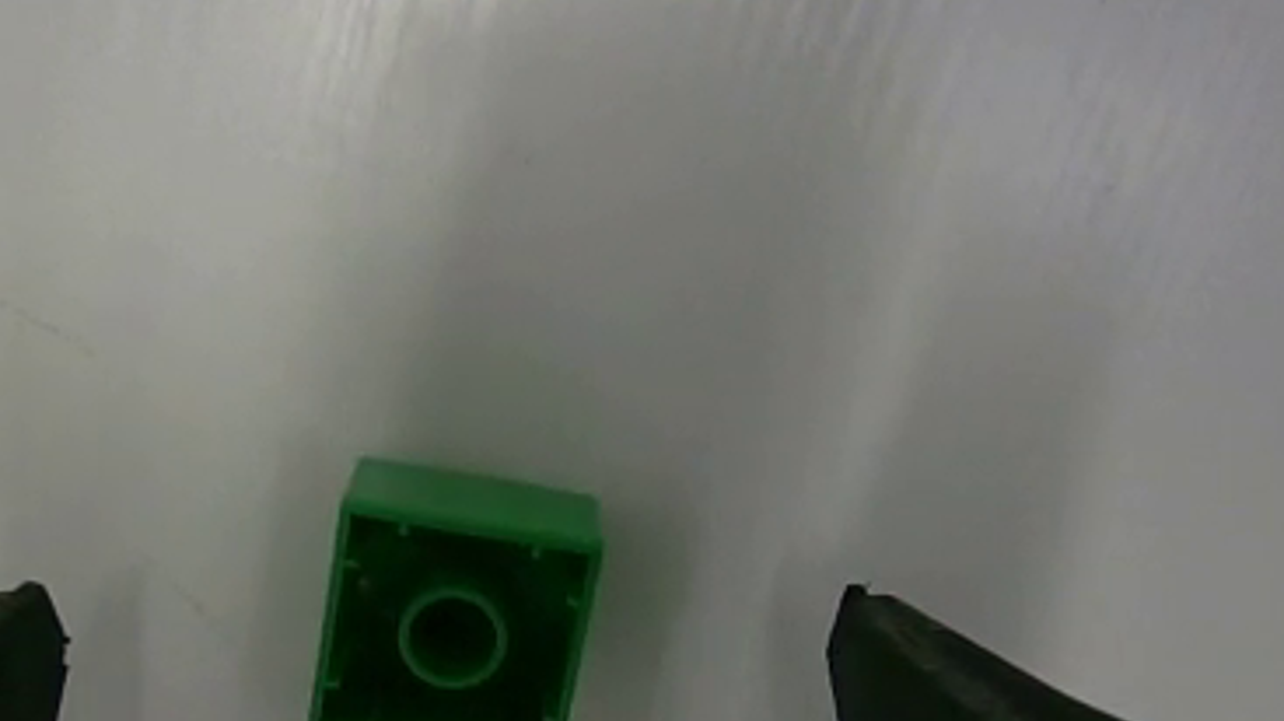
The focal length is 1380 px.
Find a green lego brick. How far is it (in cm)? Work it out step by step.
Pixel: (463, 582)
Edges: (330, 595), (582, 637)
Apparent size = √((582 − 330)² + (637 − 595)²) = 255 px
Real size ≈ 3.2 cm
Distance from the camera = focal length × real size ÷ apparent size = 1380 × 3.2 ÷ 255 = 17.3 cm
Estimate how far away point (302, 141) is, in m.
0.172
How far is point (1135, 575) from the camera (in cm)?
18.6
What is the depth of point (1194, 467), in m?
0.181
